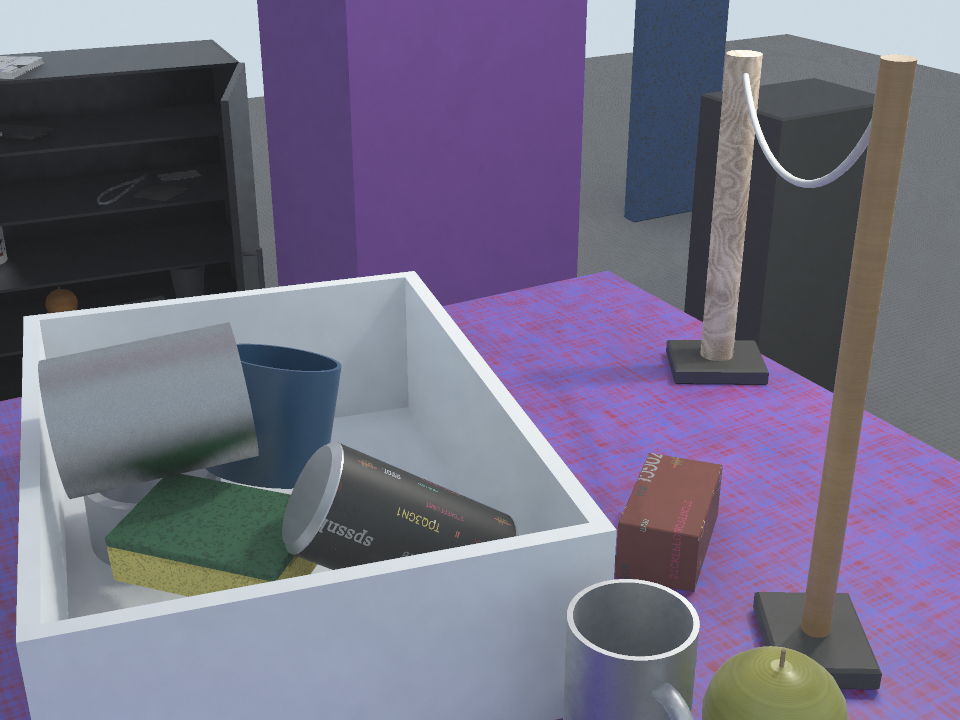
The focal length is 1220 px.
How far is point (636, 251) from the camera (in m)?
3.491
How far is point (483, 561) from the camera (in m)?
0.624
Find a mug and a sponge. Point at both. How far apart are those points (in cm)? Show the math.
Mug: at (147, 409), depth: about 69.3 cm
Sponge: at (203, 538), depth: about 68.8 cm
Offset in the image plane: about 8.0 cm
Depth offset = 69.3 - 68.8 = 0.5 cm
Distance = sqrt(offset in the image plane^2 + depth offset^2) = sqrt(8.0^2 + 0.5^2) = 8.0 cm
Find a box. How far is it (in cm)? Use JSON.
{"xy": [669, 521], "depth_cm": 79.1}
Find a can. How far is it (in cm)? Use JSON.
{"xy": [378, 512], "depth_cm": 65.3}
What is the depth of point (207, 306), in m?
0.932
